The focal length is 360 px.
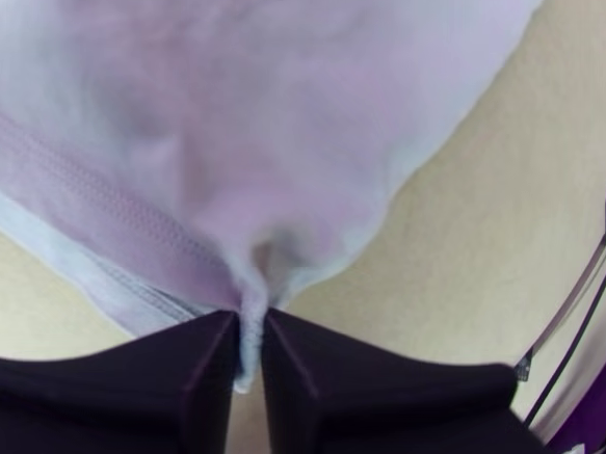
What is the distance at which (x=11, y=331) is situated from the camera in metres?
0.091

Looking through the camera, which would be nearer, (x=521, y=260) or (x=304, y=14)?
(x=304, y=14)

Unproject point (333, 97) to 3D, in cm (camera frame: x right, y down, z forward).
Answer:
(1.0, -4.0, 10.8)

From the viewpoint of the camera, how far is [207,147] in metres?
0.098

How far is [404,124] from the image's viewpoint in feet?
0.391

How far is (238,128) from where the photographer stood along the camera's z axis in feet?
0.329

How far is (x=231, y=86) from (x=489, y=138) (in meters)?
0.112

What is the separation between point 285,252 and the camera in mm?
115

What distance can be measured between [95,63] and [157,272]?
0.210ft

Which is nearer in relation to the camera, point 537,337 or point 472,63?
point 472,63

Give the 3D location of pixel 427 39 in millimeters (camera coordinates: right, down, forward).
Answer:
(49, -68, 115)

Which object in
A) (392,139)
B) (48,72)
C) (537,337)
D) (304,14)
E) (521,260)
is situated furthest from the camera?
(537,337)

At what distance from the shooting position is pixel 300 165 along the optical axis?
4.32 inches

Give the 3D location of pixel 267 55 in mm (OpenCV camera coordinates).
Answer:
(-9, -50, 96)

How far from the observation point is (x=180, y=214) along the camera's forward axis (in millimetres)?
98

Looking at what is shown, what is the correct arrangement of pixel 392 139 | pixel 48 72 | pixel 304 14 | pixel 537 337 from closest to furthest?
pixel 48 72 < pixel 304 14 < pixel 392 139 < pixel 537 337

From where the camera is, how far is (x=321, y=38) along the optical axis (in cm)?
10.0

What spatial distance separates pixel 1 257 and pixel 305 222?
100 millimetres

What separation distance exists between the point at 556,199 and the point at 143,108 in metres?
0.218

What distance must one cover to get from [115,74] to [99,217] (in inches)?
1.62

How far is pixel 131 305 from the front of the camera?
0.333 ft

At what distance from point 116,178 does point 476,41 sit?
0.145 m

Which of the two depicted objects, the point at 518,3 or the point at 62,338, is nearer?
the point at 62,338
